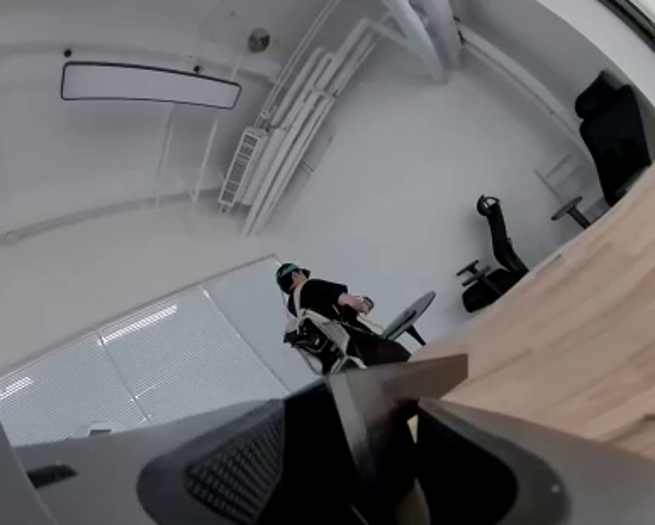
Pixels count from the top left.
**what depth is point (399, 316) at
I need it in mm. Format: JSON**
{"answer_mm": 2152}

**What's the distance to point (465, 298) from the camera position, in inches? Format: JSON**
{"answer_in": 76.7}

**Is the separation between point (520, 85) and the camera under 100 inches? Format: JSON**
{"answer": true}

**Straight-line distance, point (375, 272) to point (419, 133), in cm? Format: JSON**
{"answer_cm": 145.7}

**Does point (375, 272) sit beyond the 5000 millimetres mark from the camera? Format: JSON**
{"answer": false}

